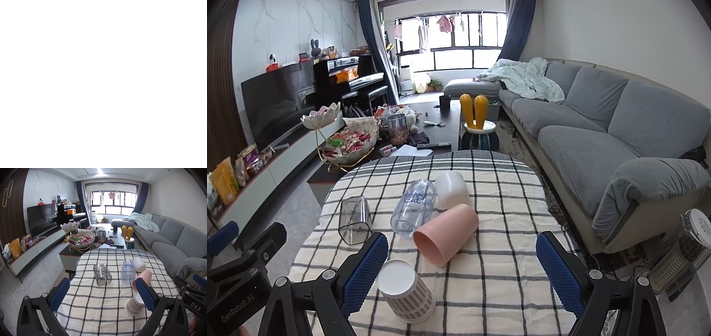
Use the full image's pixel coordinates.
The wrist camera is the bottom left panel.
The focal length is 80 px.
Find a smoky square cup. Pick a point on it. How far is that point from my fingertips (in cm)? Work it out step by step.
Where the fingertips would meet: at (102, 276), depth ~ 13.1 cm
Smoky square cup: at (102, 274), depth ~ 34.2 cm
Ahead = object depth - fingertip depth = 34.2 - 13.1 = 21.1 cm
Right of the fingertips ~ 0.0 cm
Down from the fingertips ~ 4.6 cm
Straight-line distance = sqrt(ahead**2 + right**2 + down**2) = sqrt(21.1**2 + 0.0**2 + 4.6**2) = 21.6 cm
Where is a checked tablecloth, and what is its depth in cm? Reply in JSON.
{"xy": [98, 312], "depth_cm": 24.0}
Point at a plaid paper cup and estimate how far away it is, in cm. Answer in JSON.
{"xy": [134, 306], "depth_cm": 20.1}
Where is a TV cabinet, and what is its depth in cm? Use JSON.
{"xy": [38, 244], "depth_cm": 118.8}
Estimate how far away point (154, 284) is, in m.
0.34
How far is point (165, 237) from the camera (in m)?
1.35
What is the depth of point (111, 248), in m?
0.65
